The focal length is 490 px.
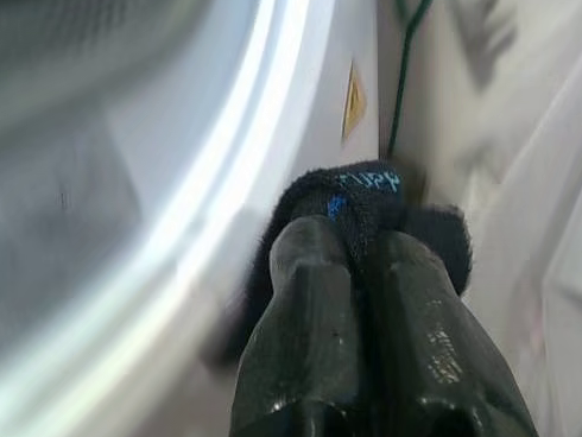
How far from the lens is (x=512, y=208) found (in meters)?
0.37

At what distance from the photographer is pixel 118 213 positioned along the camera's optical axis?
0.590 ft

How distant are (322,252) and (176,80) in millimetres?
135

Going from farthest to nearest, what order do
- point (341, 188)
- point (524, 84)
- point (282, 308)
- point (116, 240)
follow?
1. point (524, 84)
2. point (116, 240)
3. point (341, 188)
4. point (282, 308)

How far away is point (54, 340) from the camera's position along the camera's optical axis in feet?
0.53

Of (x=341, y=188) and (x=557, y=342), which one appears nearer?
(x=341, y=188)

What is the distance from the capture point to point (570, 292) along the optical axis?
0.36 meters

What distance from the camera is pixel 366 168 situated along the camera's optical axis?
115 millimetres

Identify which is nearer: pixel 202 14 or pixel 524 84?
pixel 202 14

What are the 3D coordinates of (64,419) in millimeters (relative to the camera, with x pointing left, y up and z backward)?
(74, -66, -162)

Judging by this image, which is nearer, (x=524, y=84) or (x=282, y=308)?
(x=282, y=308)

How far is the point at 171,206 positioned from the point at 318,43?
0.11 meters

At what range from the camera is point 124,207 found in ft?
0.59

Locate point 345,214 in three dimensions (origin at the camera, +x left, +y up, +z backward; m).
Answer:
(-0.011, 0.001, -0.101)

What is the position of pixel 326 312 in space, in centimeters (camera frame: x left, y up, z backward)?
(-0.5, -1.3, -6.6)

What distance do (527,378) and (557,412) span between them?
0.115ft

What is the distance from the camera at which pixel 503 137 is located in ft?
1.20

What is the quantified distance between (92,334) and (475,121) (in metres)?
0.35

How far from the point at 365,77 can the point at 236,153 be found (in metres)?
0.11

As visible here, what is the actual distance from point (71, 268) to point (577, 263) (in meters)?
0.34

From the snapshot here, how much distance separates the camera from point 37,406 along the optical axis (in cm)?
15.8

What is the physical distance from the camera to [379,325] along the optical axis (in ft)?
0.22

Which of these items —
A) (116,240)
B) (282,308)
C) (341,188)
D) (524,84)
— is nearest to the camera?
(282,308)
